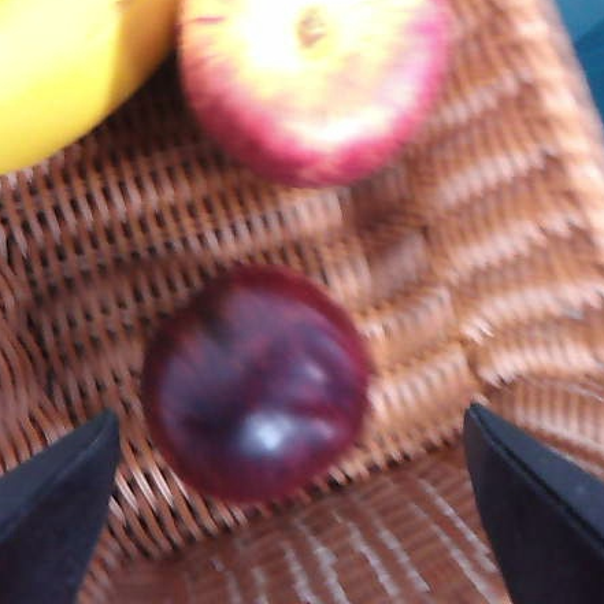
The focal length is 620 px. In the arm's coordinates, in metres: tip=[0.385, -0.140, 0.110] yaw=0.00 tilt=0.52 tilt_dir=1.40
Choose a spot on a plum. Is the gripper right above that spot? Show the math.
Plum: at (258, 382)
Where the gripper would land: (292, 420)
Error right in the image ≈ -0.008 m
Error up in the image ≈ 0.008 m
Image right, in the arm's axes = (cos(yaw), sin(yaw)) = (cos(0.00), sin(0.00)) = (1.000, 0.000)
Image up, in the arm's axes = (-sin(yaw), cos(yaw)) = (0.000, 1.000)
Move = error right * image right + error up * image up = -0.008 * (1.000, 0.000) + 0.008 * (0.000, 1.000) = (-0.008, 0.008) m
Goal = tip + move = (0.385, -0.140) + (-0.008, 0.008) = (0.377, -0.132) m
Distance to move = sqrt((-0.008)^2 + 0.008^2) = 0.011 m
Lined up (within 0.02 m)? 0.011 < 0.02, so yes
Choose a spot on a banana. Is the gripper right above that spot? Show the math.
Banana: at (25, 70)
Where the gripper would land: (292, 420)
Error right in the image ≈ -0.062 m
Error up in the image ≈ 0.081 m
Image right, in the arm's axes = (cos(yaw), sin(yaw)) = (cos(0.00), sin(0.00)) = (1.000, 0.000)
Image up, in the arm's axes = (-sin(yaw), cos(yaw)) = (0.000, 1.000)
Move = error right * image right + error up * image up = -0.062 * (1.000, 0.000) + 0.081 * (0.000, 1.000) = (-0.062, 0.081) m
Goal = tip + move = (0.385, -0.140) + (-0.062, 0.081) = (0.323, -0.059) m
Distance to move = sqrt((-0.062)^2 + 0.081^2) = 0.102 m
Lined up (within 0.02 m)? 0.102 >= 0.02, so no
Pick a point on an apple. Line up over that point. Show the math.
Apple: at (314, 58)
Where the gripper would land: (292, 420)
Error right in the image ≈ 0.005 m
Error up in the image ≈ 0.082 m
Image right, in the arm's axes = (cos(yaw), sin(yaw)) = (cos(0.00), sin(0.00)) = (1.000, 0.000)
Image up, in the arm's axes = (-sin(yaw), cos(yaw)) = (0.000, 1.000)
Move = error right * image right + error up * image up = 0.005 * (1.000, 0.000) + 0.082 * (0.000, 1.000) = (0.005, 0.082) m
Goal = tip + move = (0.385, -0.140) + (0.005, 0.082) = (0.390, -0.058) m
Distance to move = sqrt(0.005^2 + 0.082^2) = 0.082 m
Lined up to begin with (within 0.02 m)? 0.082 >= 0.02, so no
